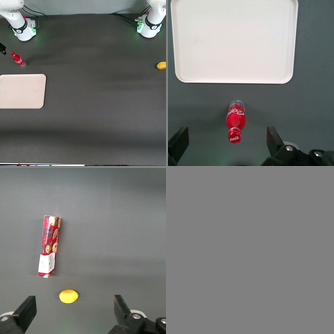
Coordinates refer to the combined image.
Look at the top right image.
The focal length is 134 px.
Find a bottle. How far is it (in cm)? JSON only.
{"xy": [235, 122], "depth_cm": 31.2}
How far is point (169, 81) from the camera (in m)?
0.441
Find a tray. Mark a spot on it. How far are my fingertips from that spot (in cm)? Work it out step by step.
Where the fingertips would meet: at (226, 128), depth ≈ 15.5 cm
Tray: at (233, 41), depth ≈ 41.5 cm
Ahead = object depth - fingertip depth = 41.5 - 15.5 = 26.0 cm
Right of the fingertips ≈ 0.8 cm
Down from the fingertips ≈ -18.4 cm
Total distance = √(ahead² + right² + down²) = √(26.0² + 0.8² + (-18.4)²) = 31.9 cm
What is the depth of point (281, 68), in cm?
42.7
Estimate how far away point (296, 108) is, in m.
0.450
